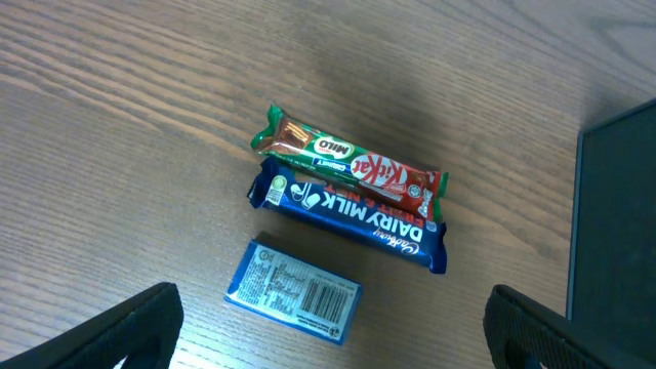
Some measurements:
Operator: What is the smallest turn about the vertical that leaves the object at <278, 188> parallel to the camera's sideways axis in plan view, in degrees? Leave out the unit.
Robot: 19
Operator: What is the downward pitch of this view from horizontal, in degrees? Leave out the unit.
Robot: 73
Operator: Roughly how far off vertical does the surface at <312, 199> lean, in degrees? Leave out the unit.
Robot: 82
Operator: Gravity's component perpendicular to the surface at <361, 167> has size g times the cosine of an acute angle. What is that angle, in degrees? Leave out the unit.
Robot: 9
